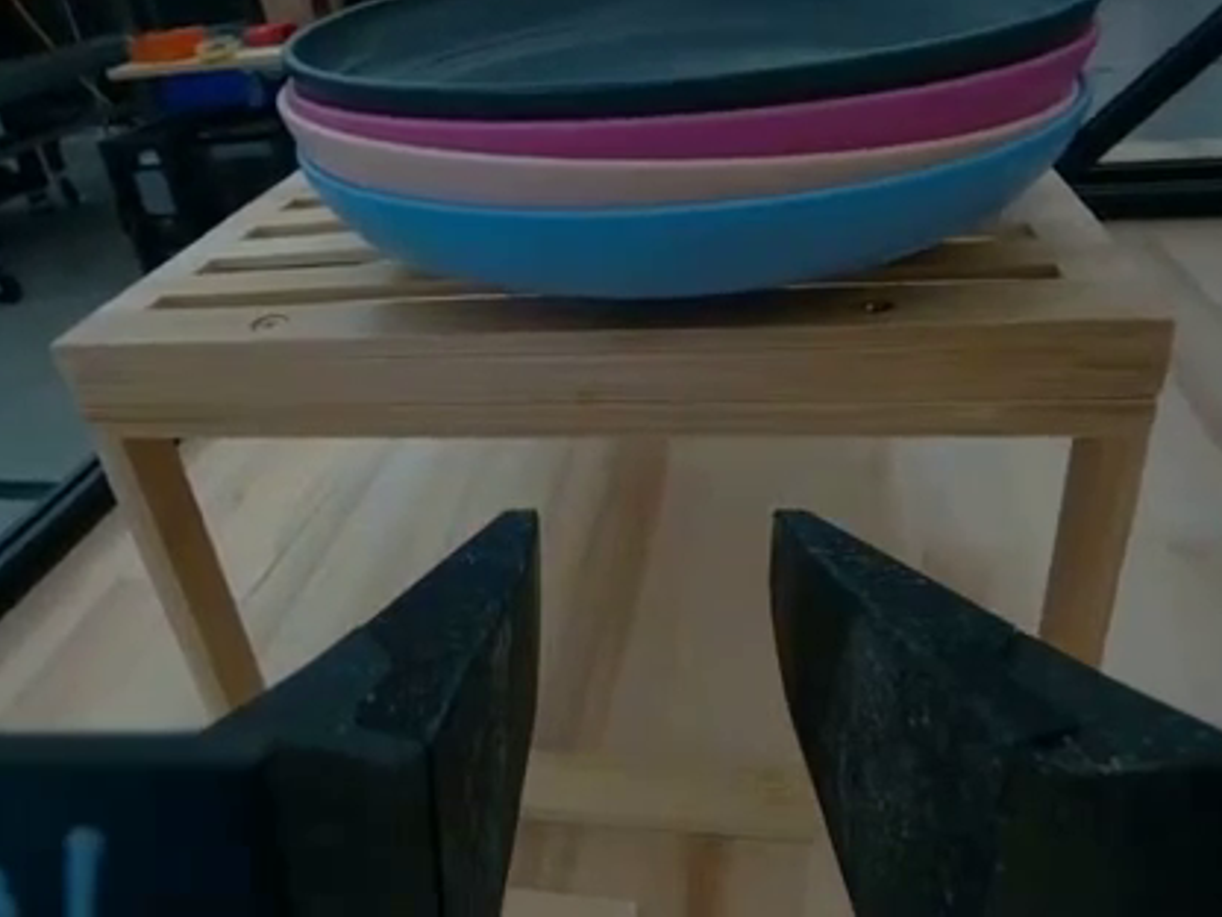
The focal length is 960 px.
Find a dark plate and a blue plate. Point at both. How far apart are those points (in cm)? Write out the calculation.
Dark plate: pixel (744, 24), depth ≈ 27.6 cm
Blue plate: pixel (732, 245), depth ≈ 17.5 cm
Difference in the image plane ≈ 8.3 cm
Depth difference = 27.6 - 17.5 = 10.1 cm
Straight-line distance = √(difference in the image plane² + depth difference²) = √(8.3² + 10.1²) = 13.1 cm
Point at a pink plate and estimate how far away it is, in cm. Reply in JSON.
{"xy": [920, 113], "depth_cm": 16.2}
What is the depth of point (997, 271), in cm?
20.8
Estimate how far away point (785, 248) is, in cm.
17.5
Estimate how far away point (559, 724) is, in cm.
32.0
